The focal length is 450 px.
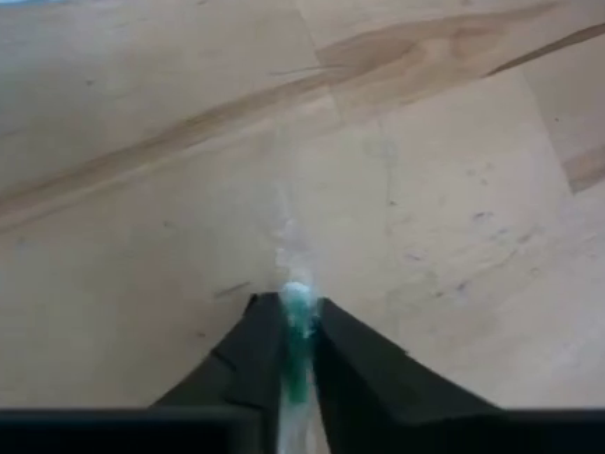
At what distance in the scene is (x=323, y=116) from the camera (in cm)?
12.5

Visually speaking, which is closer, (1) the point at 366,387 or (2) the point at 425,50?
(1) the point at 366,387

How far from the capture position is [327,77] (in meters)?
0.13

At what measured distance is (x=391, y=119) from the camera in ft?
0.43

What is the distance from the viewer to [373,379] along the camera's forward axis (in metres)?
0.07

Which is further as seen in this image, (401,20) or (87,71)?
(401,20)

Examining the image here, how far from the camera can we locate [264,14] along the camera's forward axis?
12.2 cm

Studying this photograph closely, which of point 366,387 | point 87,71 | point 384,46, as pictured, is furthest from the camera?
point 384,46

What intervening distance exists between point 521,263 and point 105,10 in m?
0.14

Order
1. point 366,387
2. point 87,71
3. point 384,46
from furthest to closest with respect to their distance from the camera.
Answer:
point 384,46, point 87,71, point 366,387

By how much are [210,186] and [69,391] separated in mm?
59

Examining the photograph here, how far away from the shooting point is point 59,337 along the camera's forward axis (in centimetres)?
9.8

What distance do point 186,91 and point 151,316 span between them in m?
0.06

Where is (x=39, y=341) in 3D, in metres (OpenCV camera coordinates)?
(-0.060, 0.026, 0.097)

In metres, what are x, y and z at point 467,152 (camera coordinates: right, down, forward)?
(0.048, -0.022, 0.138)

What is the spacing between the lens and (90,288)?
0.10m

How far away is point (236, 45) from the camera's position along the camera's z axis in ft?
0.39

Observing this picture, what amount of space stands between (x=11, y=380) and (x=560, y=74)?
17.8 centimetres

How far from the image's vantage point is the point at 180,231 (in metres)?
0.11

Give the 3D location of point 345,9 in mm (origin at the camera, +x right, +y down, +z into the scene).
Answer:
(12, -61, 130)

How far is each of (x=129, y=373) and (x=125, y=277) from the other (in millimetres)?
23

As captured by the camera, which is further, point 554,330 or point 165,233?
point 554,330

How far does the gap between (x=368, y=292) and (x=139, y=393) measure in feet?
0.21
